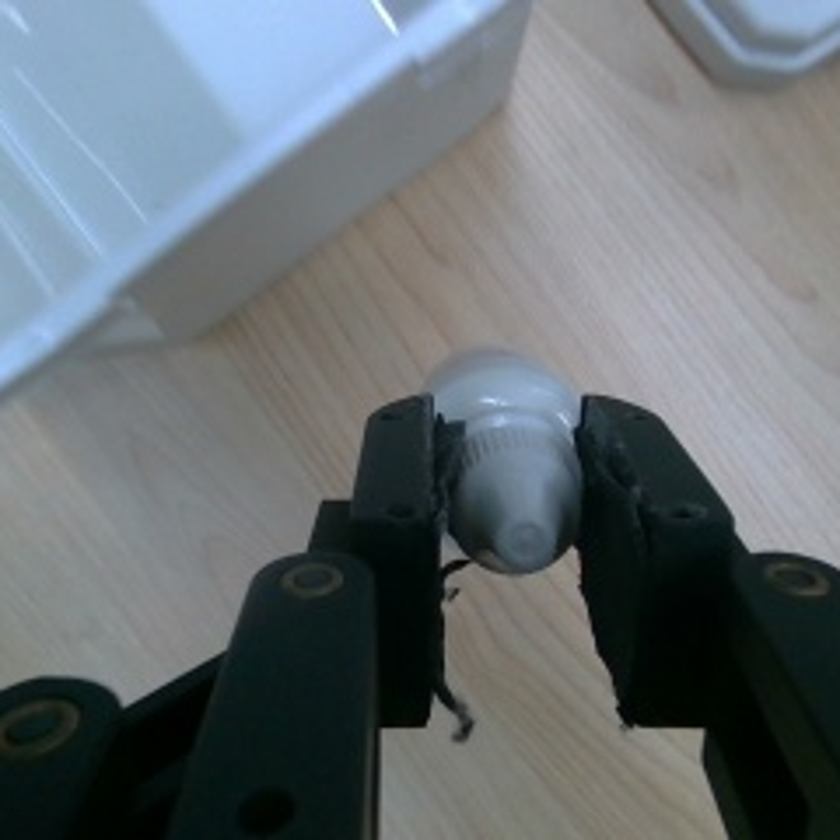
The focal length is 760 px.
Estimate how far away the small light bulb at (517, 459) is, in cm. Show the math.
True size ≈ 1.6 cm
Edge pixels: (456, 467), (574, 452)
Size in the image = √((574 - 456)² + (467 - 452)²) = 119 px
Distance = focal length · true size / size in the image = 760 · 1.6 / 119 = 10.2 cm
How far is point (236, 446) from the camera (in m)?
0.271
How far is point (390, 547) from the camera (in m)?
0.078
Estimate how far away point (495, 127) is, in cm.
25.5
